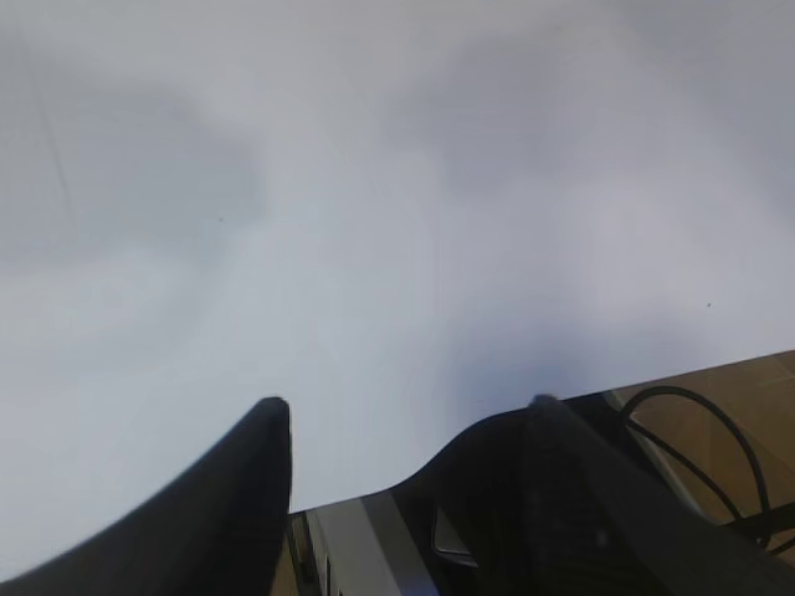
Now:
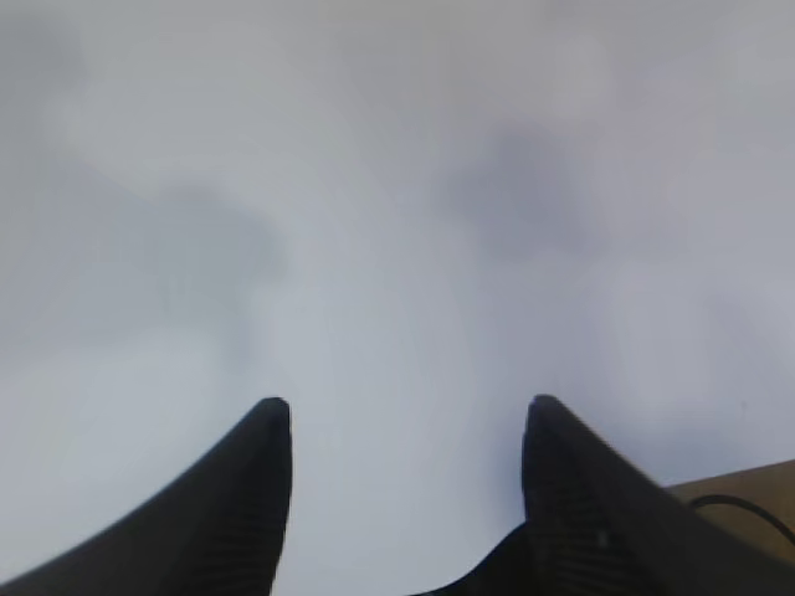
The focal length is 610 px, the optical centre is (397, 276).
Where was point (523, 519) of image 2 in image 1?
[464, 421]
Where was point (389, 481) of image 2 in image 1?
[322, 387]
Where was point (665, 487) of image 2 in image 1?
[609, 386]
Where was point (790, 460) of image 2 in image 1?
[735, 357]
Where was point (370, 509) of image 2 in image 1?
[302, 416]
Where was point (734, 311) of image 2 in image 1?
[698, 204]
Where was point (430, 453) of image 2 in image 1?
[367, 358]
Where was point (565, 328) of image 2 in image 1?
[519, 223]
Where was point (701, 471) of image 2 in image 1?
[646, 369]
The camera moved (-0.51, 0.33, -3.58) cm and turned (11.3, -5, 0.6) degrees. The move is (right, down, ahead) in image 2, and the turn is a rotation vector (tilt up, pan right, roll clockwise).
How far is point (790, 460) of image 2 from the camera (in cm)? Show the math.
In image 1: (735, 357)
Lens distortion: small
With the camera's turn undone = (735, 357) rotated by (-11.3, 5, -0.6) degrees = (829, 489)
Shift in x = 829 - 790 = 39 px
Pixels from centre = 829 - 397 = 432 px
Depth = (focal length * move right - pixels from centre * move ahead) / shift = (610 * (-0.51) - 432 * (-3.58)) / 39 = (-311.1 - (-1546.56)) / 39 = 1235.46 / 39 = 31.7 cm
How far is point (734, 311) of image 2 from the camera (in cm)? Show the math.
In image 1: (698, 204)
Lens distortion: small
With the camera's turn undone = (698, 204) rotated by (-11.3, 5, -0.6) degrees = (766, 321)
Shift in x = 766 - 734 = 32 px
Pixels from centre = 766 - 397 = 369 px
Depth = (focal length * move right - pixels from centre * move ahead) / shift = (610 * (-0.51) - 369 * (-3.58)) / 32 = (-311.1 - (-1321.02)) / 32 = 1009.92 / 32 = 31.6 cm
